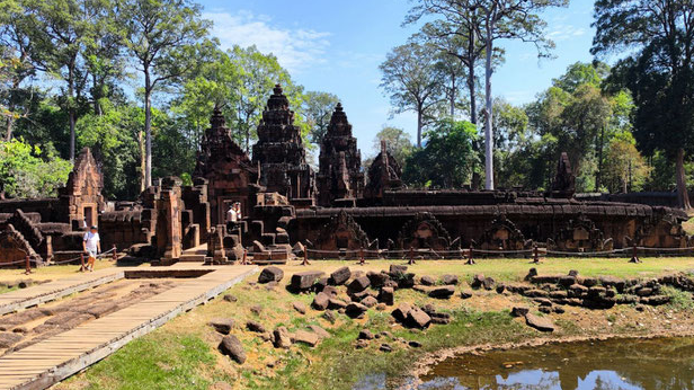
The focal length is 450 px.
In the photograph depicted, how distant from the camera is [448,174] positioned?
40767 mm

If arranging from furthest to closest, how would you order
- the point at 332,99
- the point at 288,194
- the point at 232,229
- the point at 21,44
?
the point at 332,99 → the point at 21,44 → the point at 288,194 → the point at 232,229

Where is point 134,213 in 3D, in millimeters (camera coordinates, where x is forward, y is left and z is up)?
(18485, 8755, -770)

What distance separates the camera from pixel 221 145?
22.5 m

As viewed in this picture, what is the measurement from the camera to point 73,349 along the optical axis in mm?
5867

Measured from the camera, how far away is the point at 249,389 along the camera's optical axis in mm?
6975

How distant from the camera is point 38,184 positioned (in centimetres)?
3112

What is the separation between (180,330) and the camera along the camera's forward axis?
7487 mm

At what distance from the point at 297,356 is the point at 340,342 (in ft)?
4.23

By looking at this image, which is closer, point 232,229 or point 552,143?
point 232,229

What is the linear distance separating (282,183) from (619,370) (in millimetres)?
24970

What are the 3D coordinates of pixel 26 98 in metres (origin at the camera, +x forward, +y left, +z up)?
(40.75, 29.05, 8.72)

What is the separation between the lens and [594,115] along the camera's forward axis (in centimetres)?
4090

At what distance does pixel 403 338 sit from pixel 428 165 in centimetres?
3271

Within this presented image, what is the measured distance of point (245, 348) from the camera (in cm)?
806

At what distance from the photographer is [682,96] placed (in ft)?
97.8

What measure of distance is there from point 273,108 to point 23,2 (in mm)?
23138

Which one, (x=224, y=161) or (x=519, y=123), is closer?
(x=224, y=161)

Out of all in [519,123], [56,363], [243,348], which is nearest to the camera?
[56,363]

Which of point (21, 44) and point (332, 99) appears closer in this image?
point (21, 44)

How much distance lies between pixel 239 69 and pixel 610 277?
3857 cm

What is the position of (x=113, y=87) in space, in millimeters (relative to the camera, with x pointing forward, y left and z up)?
(45333, 23526, 10814)

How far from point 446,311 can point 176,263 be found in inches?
344
